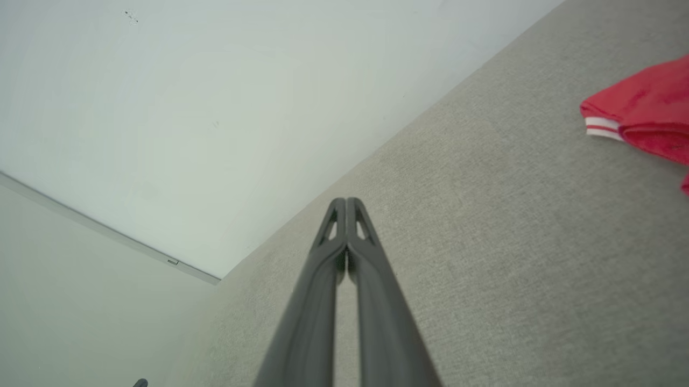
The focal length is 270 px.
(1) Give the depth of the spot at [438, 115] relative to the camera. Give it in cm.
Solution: About 38.3 cm from the camera.
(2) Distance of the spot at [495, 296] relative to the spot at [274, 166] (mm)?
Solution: Roughly 650 mm.
